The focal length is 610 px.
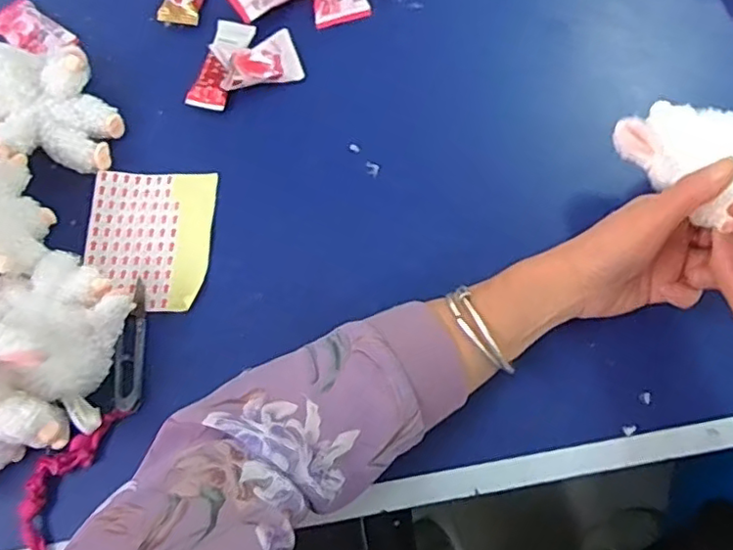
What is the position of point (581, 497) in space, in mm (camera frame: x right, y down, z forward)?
(317, 329, 906)

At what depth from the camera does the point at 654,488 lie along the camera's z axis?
87.2 centimetres

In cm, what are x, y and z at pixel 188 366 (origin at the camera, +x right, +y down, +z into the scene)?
(-13.4, 6.9, 45.5)

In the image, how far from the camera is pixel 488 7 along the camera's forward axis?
1.878 feet

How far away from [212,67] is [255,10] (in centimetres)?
6.9

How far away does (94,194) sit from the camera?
50.0 cm

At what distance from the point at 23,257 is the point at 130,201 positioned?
0.093 m

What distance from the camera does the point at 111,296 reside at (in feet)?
1.405

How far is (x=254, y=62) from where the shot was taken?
0.532 m

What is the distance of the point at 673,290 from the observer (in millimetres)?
430

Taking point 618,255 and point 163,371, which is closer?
point 618,255

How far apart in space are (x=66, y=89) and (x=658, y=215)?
461 millimetres

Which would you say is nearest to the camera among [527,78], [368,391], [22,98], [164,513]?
[164,513]

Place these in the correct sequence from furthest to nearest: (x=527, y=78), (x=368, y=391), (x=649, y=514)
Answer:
(x=649, y=514) > (x=527, y=78) > (x=368, y=391)

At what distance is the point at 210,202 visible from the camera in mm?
504

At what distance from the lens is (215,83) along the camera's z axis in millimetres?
532

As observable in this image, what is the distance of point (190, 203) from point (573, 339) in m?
0.320

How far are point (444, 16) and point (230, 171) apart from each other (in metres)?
0.249

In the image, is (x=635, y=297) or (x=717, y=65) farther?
(x=717, y=65)

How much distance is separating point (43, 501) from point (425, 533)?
22.92 inches

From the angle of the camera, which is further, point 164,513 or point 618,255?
point 618,255

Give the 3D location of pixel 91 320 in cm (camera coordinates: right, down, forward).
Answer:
(-19.1, 3.2, 42.1)

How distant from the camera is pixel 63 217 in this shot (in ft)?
1.652
